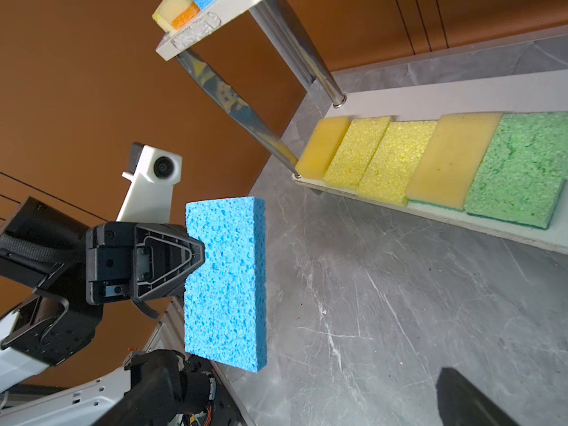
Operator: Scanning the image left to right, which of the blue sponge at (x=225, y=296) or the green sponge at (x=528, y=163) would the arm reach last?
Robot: The green sponge
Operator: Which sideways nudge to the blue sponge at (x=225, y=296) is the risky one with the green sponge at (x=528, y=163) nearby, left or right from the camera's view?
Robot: Right
